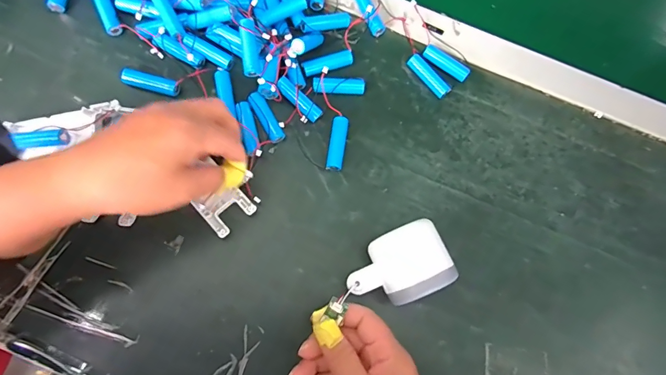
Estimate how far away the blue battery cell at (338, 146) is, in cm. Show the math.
Endpoints: (341, 115), (333, 169)
True size ≈ 5.1 cm
Size in pixels = sqrt((341 - 333)^2 + (169 - 115)^2) = 55 px
Focal length ≈ 400 px
Depth = focal length * true size / size in pixels = 400 * 5.1 / 55 = 37.1 cm
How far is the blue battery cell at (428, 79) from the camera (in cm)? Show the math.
Endpoints: (409, 57), (445, 94)
True size ≈ 5.2 cm
Size in pixels = sqrt((445 - 409)^2 + (94 - 57)^2) = 52 px
Depth = focal length * true size / size in pixels = 400 * 5.2 / 52 = 40.0 cm
